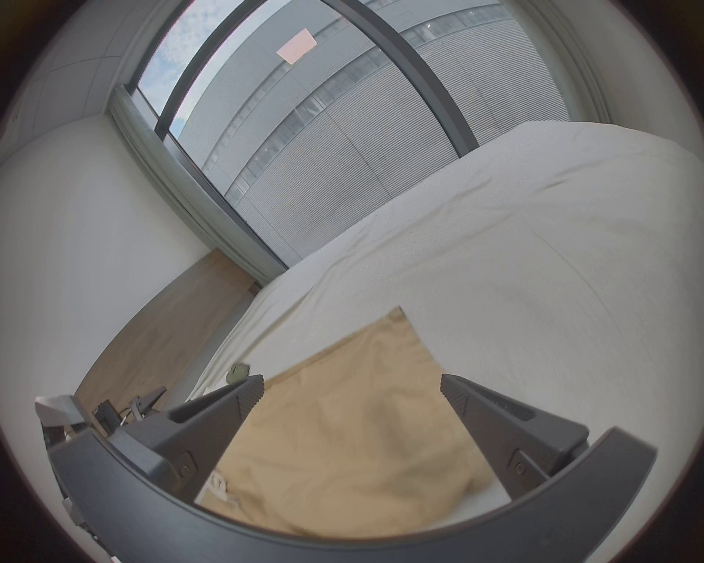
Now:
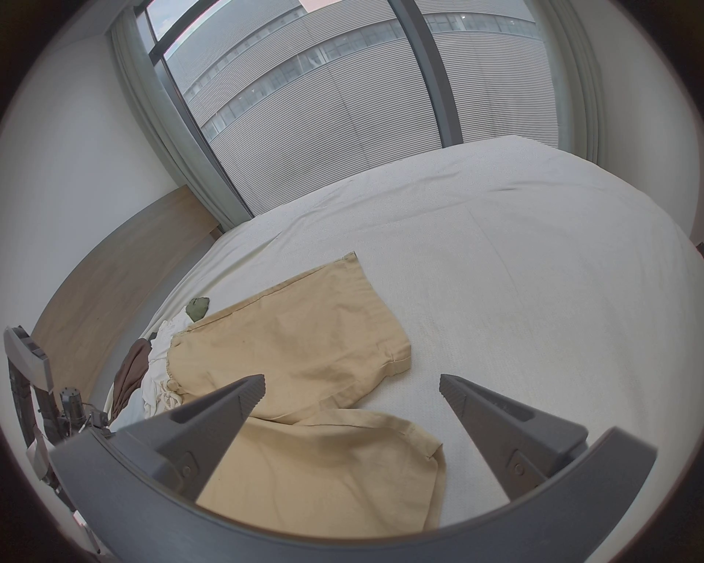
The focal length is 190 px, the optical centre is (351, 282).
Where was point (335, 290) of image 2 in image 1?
[384, 363]
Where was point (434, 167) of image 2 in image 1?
[461, 180]
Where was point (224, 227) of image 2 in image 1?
[261, 283]
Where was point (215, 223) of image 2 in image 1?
[251, 280]
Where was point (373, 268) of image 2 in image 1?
[428, 327]
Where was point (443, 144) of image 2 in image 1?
[459, 153]
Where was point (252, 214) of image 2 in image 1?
[286, 267]
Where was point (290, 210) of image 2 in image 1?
[322, 258]
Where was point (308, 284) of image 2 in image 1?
[350, 353]
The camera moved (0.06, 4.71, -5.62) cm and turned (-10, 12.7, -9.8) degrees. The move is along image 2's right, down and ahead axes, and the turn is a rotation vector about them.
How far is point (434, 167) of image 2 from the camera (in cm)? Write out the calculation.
Match in image 1: (461, 180)
Lens distortion: too large to triangulate
Depth by eye ≈ 55.8 cm
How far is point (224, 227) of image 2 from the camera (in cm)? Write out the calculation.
Match in image 1: (261, 283)
Lens distortion: too large to triangulate
Depth by eye ≈ 119.7 cm
